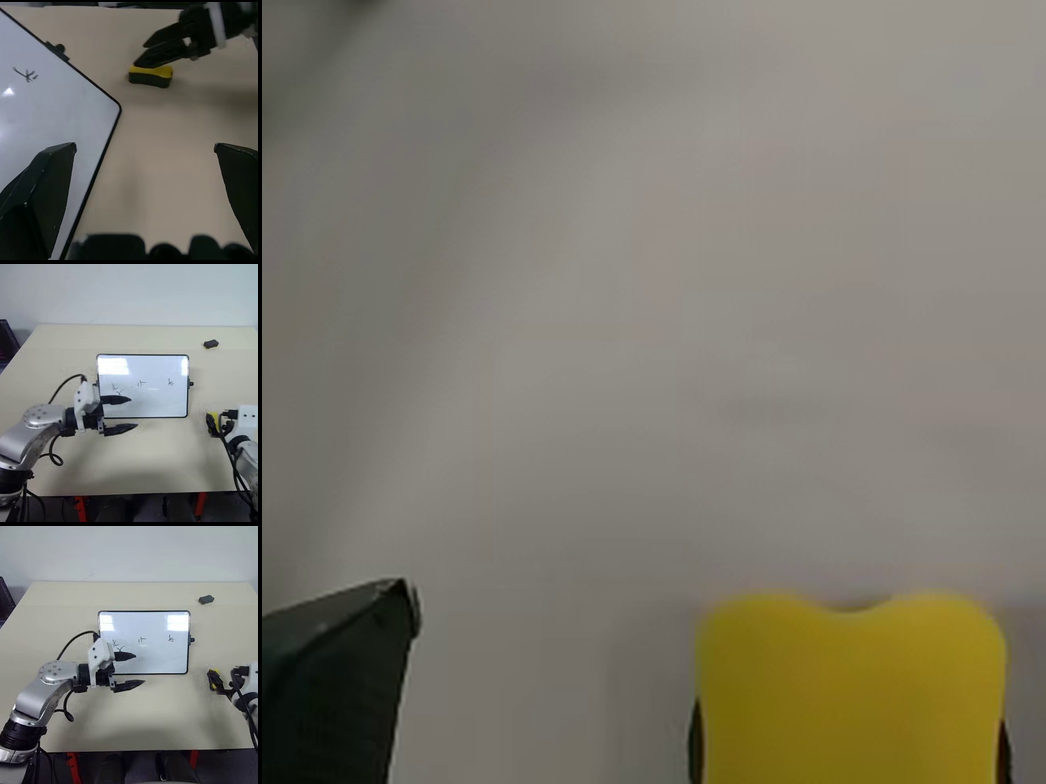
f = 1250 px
What margin of depth does point (x=341, y=36) have over point (x=643, y=725)? (in cm) About 3.6 cm
which is deeper point (x=762, y=503) or point (x=269, y=704) Point (x=762, y=503)
Report the depth value at point (x=765, y=471). (in cm) About 14.4 cm
